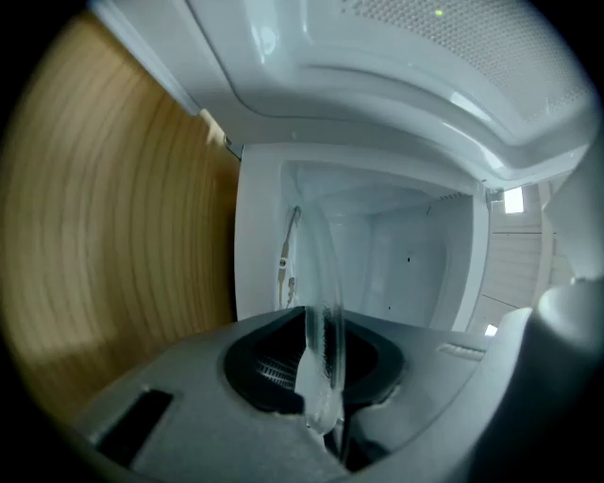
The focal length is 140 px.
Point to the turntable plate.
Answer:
[320,283]

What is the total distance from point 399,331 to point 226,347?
0.087 meters

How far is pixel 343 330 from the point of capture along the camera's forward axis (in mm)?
73

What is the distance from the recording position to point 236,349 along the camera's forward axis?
0.167 feet

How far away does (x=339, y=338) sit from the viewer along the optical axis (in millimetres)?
76

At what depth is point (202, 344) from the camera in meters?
0.049

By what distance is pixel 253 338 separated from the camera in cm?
6.1

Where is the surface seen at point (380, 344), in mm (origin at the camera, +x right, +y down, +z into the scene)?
(35, 49, 52)

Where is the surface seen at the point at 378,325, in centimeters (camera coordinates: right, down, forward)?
(4.2, 4.9, 6.8)

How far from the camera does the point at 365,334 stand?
6.2 cm

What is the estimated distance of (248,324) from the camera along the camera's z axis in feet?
0.244

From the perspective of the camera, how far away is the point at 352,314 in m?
0.084
